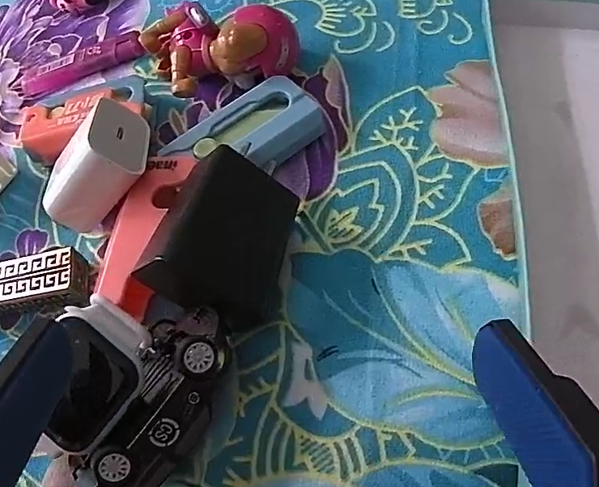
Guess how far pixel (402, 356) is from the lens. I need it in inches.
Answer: 6.4 in
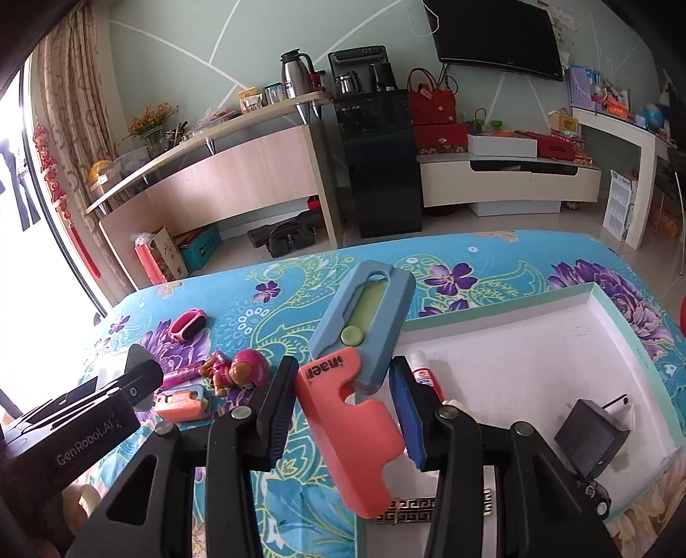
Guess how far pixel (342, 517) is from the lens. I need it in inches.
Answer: 5.2 in
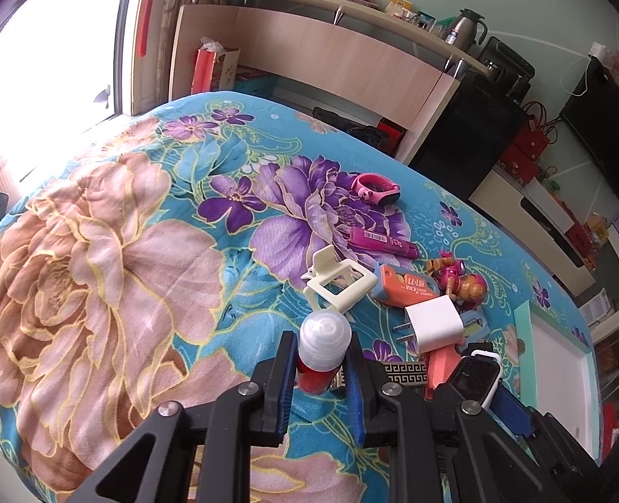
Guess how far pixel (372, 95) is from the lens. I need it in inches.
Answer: 47.6 in
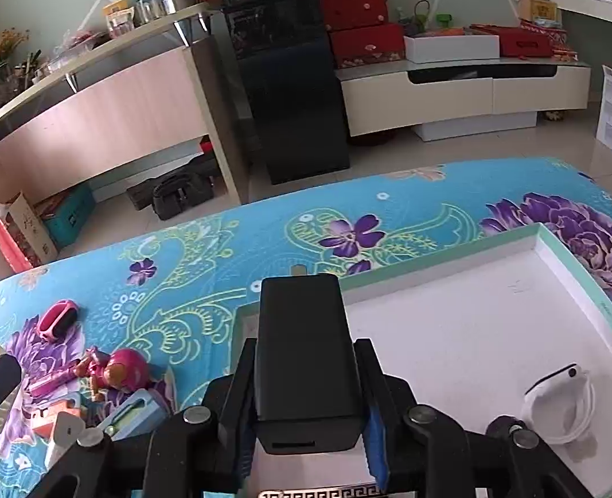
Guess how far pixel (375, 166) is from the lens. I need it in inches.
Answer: 53.0 in
